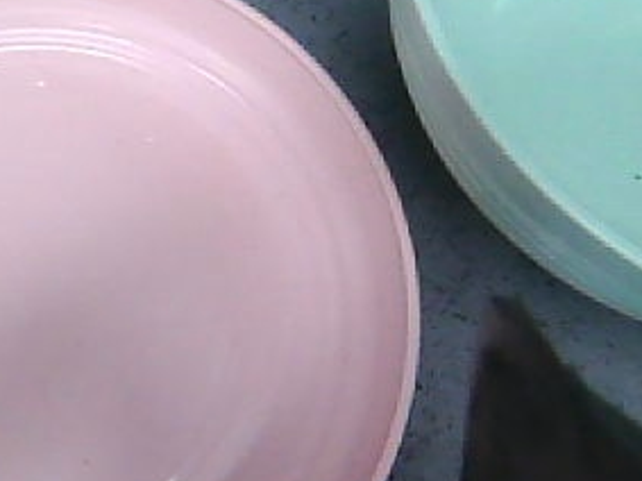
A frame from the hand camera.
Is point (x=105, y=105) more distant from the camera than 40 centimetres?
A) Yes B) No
B) No
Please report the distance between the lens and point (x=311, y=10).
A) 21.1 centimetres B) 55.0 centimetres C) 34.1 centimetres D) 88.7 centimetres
C) 34.1 centimetres
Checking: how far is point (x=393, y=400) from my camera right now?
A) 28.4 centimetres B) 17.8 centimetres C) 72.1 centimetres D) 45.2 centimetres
A) 28.4 centimetres
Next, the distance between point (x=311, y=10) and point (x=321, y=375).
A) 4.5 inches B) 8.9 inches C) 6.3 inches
A) 4.5 inches
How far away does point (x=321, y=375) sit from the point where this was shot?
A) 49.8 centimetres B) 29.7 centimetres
B) 29.7 centimetres
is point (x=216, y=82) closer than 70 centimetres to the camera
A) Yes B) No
A) Yes
